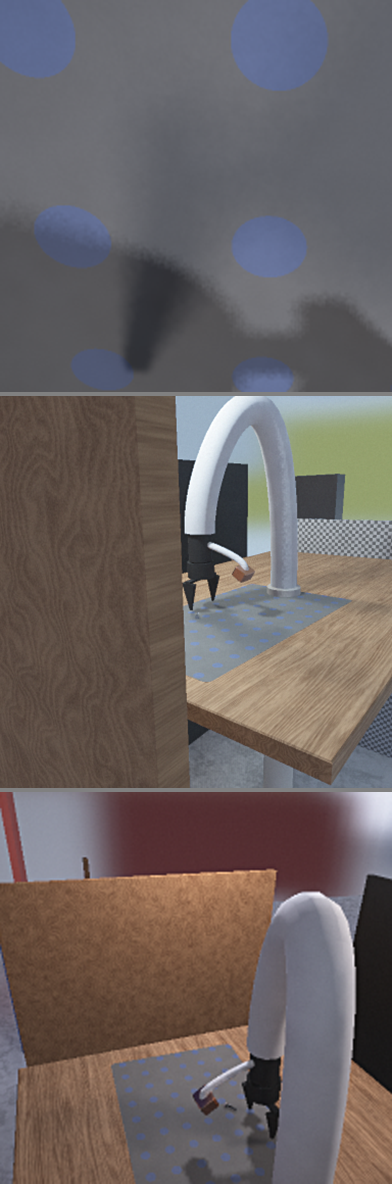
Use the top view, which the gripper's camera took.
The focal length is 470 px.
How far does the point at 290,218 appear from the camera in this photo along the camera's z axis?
0.332ft

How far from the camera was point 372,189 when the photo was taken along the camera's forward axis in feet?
0.31

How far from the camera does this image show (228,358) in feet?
0.41

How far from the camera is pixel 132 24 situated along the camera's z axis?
0.09 meters

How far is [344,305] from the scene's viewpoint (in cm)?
11.1

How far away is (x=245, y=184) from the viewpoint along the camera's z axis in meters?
0.10

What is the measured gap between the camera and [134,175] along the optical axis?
0.10m

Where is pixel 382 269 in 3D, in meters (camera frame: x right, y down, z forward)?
(0.044, 0.017, 0.104)

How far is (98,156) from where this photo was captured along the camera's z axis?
10.2 centimetres

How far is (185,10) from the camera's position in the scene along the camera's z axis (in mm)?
85
